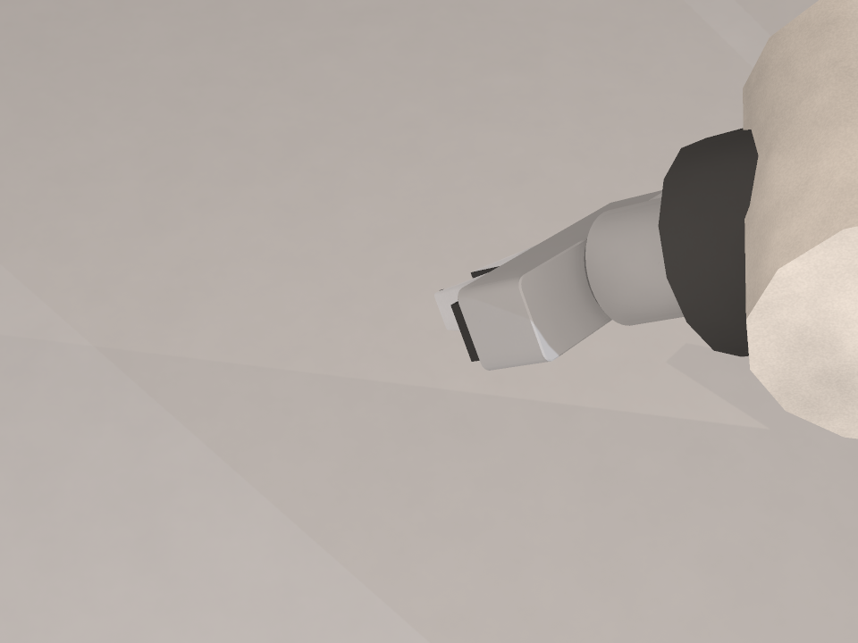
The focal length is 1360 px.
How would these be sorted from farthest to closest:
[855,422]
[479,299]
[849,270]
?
[479,299] → [855,422] → [849,270]

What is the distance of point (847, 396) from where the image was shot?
43.4 cm

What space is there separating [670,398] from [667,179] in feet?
3.669

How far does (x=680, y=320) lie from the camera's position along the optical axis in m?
1.647

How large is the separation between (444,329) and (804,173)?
4.043 feet

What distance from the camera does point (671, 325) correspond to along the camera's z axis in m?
1.641

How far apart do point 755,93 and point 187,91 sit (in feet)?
5.141

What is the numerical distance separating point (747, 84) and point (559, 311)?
10.5 centimetres

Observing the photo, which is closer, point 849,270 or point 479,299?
point 849,270

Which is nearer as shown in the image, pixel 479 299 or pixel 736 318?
pixel 736 318

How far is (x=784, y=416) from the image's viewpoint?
5.075ft

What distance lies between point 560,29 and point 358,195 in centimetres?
46.7

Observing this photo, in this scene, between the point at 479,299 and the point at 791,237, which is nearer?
the point at 791,237

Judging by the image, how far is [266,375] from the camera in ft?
5.224

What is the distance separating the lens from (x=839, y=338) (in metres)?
0.415

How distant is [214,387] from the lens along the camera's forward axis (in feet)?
5.187

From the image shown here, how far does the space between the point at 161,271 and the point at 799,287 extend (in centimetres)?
138.1

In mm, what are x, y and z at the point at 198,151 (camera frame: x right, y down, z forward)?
(-315, -233, 1861)

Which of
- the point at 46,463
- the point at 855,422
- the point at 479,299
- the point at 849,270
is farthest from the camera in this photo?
the point at 46,463

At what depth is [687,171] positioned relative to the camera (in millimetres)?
469

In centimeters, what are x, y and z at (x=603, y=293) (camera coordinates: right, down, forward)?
(6.5, -1.1, 50.9)

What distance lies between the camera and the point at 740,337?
469 mm

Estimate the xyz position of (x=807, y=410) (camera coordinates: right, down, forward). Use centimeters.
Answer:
(12.3, 2.9, 44.2)
